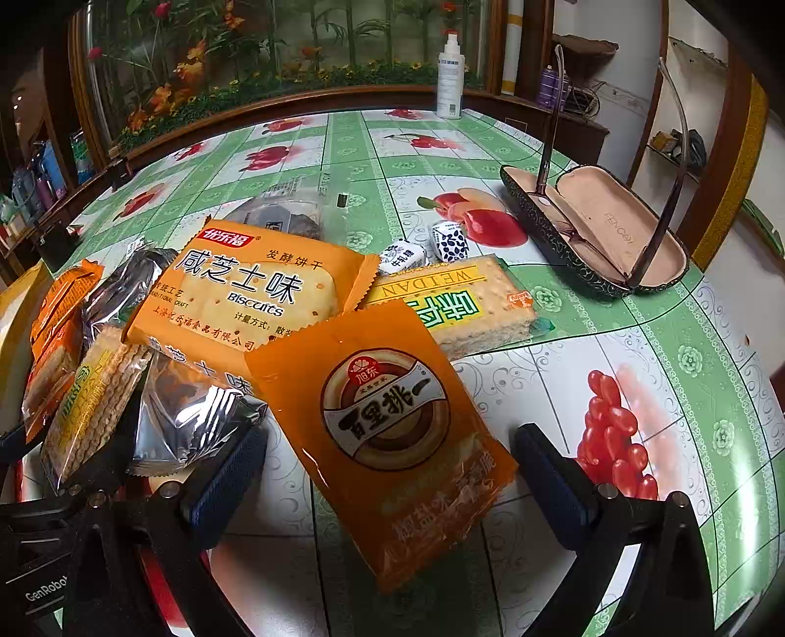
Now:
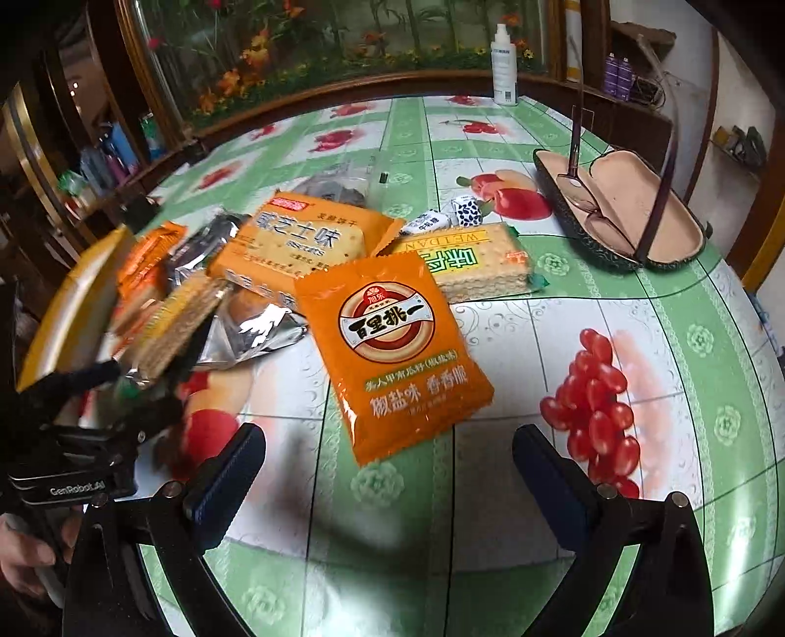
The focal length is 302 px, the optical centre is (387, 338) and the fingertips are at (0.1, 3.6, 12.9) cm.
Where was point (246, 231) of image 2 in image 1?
[171, 278]
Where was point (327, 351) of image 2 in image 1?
[314, 462]
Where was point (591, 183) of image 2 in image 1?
[560, 201]
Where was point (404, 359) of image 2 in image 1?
[421, 460]
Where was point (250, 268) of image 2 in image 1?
[180, 336]
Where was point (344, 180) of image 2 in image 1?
[289, 203]
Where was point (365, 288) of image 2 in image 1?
[349, 361]
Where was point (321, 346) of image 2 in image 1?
[303, 454]
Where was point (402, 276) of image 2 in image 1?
[394, 339]
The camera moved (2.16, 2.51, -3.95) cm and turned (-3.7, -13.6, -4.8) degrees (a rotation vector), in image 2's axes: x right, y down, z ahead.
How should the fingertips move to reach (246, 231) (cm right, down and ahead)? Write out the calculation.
Same point in image 1: (171, 278)
Lens distortion: too large to triangulate
Depth by eye ≈ 16.0 cm
Right of the camera ≈ -8.6 cm
Down from the camera ≈ -6.5 cm
Offset = (right, down, depth) - fingertips = (-8.6, -6.5, 16.0) - (0.1, 3.6, 12.9) = (-8.7, -10.1, 3.1) cm
Between the fingers? no
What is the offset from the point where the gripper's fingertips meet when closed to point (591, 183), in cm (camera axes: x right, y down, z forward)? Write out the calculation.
Same point in image 1: (560, 201)
Lens distortion: too large to triangulate
Depth by eye ≈ 20.3 cm
Right of the camera ≈ 18.7 cm
Down from the camera ≈ -14.3 cm
Offset = (right, down, depth) - fingertips = (18.7, -14.3, 20.3) - (0.1, 3.6, 12.9) = (18.6, -17.9, 7.4) cm
Between the fingers? no
